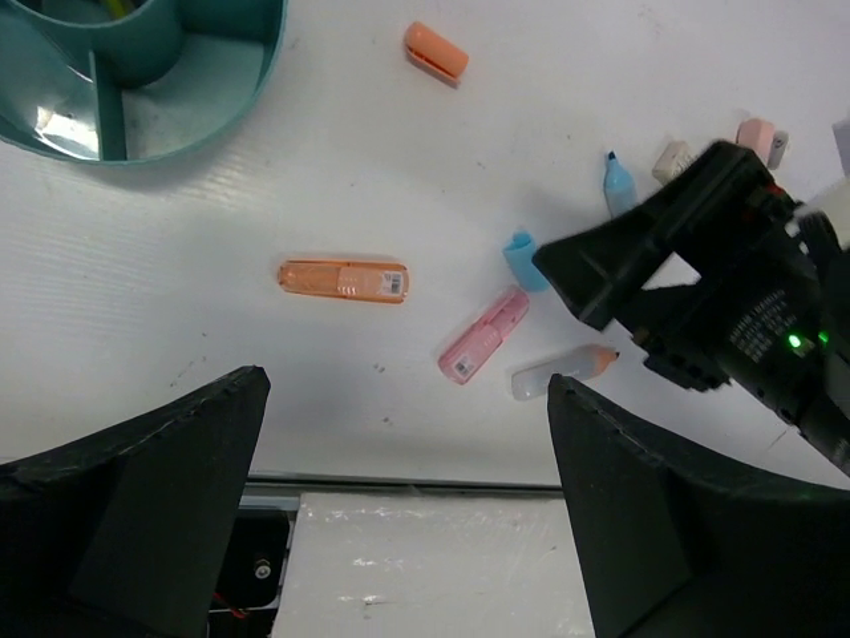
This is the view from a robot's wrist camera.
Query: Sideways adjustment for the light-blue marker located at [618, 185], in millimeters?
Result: Right: 154 millimeters
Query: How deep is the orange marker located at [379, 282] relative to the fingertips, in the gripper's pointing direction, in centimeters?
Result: 16 centimeters
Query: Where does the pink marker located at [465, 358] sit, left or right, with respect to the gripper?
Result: Right
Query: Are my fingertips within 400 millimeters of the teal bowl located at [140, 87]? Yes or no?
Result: Yes
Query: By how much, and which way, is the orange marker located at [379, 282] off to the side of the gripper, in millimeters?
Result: Left: 26 millimeters
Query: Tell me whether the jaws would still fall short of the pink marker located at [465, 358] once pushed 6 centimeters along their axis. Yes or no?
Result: Yes
